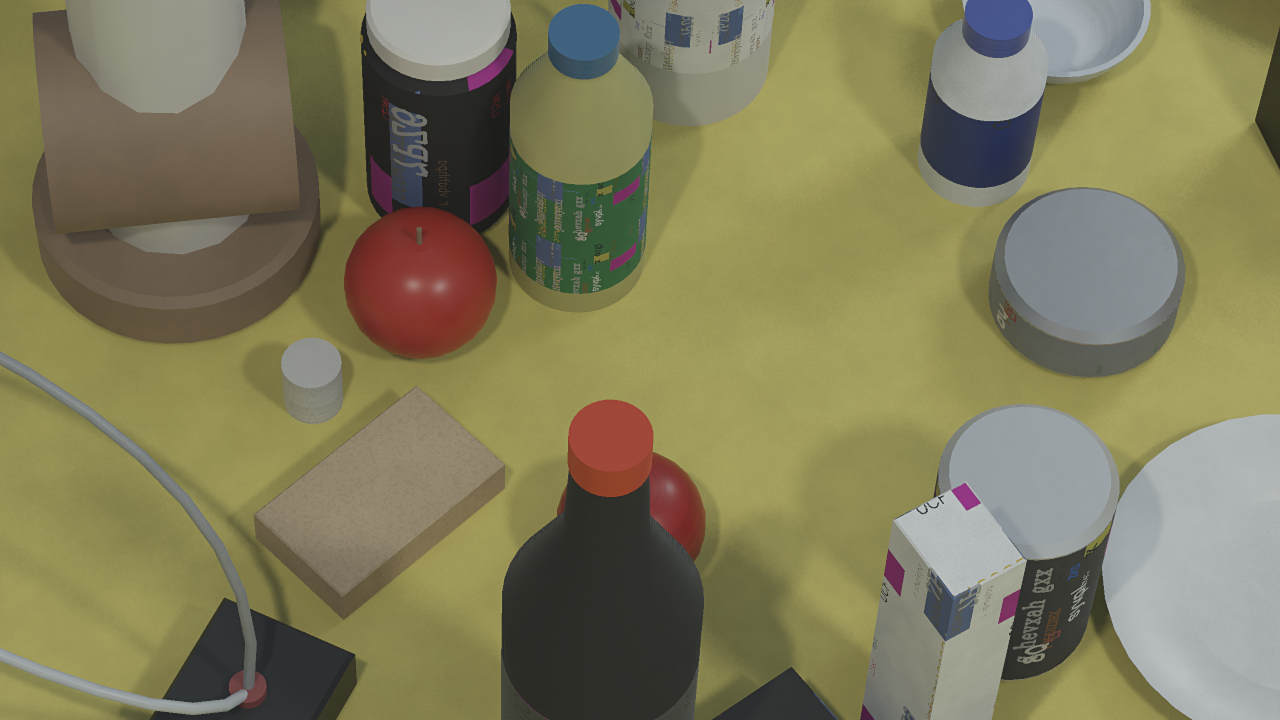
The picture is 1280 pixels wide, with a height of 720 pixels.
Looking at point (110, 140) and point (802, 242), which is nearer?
point (110, 140)

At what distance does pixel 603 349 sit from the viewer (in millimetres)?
1800

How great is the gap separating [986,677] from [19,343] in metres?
0.471

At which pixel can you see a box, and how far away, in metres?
(379, 502), 1.728 metres

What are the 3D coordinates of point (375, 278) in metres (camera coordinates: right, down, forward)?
(-0.115, -0.035, 1.752)

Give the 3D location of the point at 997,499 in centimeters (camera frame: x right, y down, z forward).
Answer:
(14.5, 5.6, 163.5)

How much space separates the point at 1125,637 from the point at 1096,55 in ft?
1.042

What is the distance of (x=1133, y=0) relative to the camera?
1.892m

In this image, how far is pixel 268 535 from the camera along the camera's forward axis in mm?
1726

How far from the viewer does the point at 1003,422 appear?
5.431ft

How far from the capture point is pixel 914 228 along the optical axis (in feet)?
6.043

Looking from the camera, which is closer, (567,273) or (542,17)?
(567,273)

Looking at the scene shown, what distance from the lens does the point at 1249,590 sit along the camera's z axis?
68.44 inches

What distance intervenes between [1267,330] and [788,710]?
12.34 inches

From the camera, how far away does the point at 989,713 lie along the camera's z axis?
1642mm

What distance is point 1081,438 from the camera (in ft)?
5.421

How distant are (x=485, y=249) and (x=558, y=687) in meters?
0.319

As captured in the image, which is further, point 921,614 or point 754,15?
point 754,15
